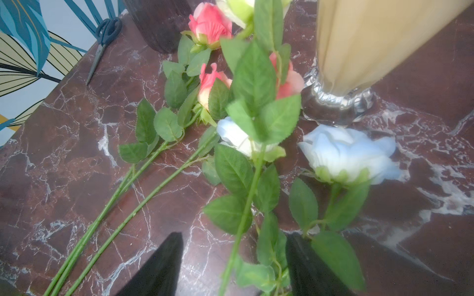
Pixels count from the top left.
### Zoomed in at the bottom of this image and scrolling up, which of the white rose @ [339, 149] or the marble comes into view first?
the marble

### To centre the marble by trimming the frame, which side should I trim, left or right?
left

